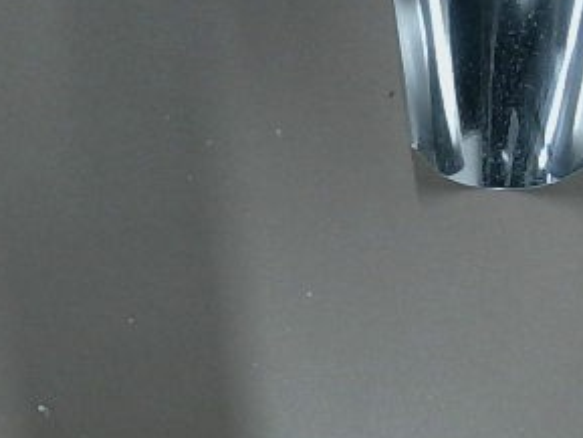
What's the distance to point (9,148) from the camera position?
approximately 373 millimeters
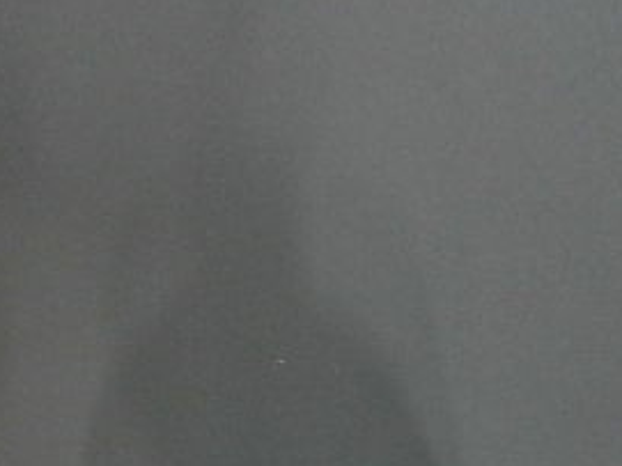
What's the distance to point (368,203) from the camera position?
approximately 265 millimeters
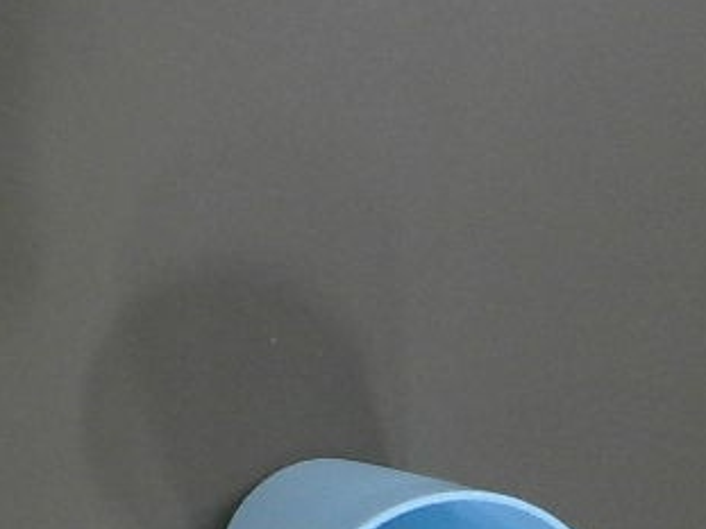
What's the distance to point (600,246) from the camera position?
approximately 300 millimeters
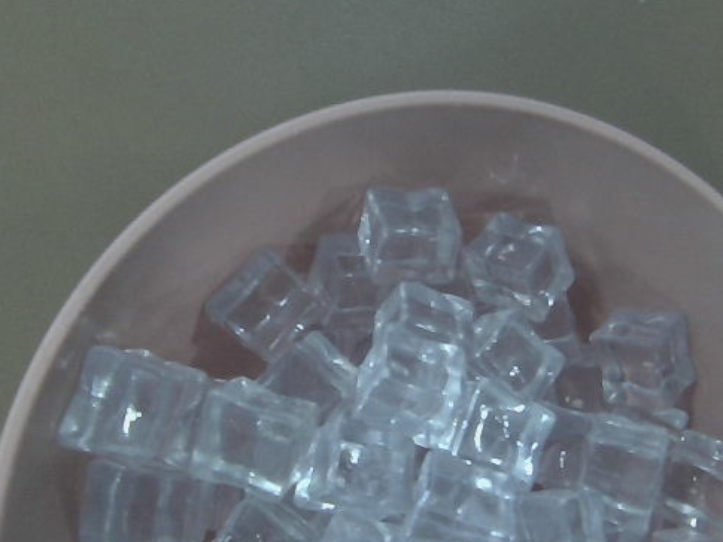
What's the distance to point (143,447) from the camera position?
approximately 157 millimeters
